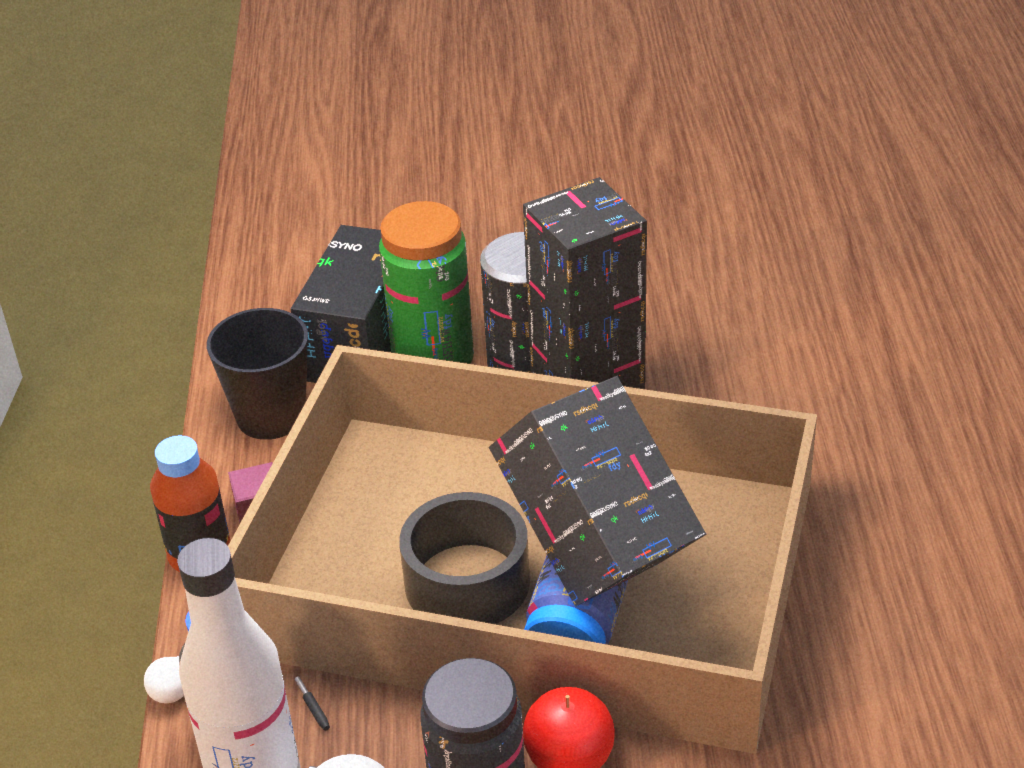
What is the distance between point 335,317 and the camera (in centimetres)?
138.7

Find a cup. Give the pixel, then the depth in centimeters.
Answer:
[268, 389], 134.7 centimeters

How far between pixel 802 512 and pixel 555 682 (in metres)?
0.248

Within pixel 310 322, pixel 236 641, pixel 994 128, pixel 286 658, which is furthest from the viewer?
pixel 994 128

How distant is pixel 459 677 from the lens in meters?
1.076

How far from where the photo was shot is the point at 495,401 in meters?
1.345

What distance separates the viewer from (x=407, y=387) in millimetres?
1361

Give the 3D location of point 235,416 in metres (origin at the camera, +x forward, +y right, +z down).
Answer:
(1.389, -0.224, 0.026)

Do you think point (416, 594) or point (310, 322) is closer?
point (416, 594)

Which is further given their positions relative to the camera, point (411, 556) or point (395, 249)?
point (395, 249)

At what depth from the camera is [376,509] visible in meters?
1.321

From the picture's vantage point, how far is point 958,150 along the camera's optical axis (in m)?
1.666

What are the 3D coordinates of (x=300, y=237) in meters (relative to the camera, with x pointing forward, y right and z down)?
(1.603, -0.198, -0.137)

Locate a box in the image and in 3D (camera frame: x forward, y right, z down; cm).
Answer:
(586, 285), at (127.4, 5.5, -7.3)

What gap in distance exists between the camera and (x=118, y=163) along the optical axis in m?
3.131

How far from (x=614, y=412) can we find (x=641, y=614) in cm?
16.3

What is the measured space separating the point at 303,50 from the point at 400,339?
57.7cm

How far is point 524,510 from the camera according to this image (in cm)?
116.8

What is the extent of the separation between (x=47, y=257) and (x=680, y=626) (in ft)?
6.452
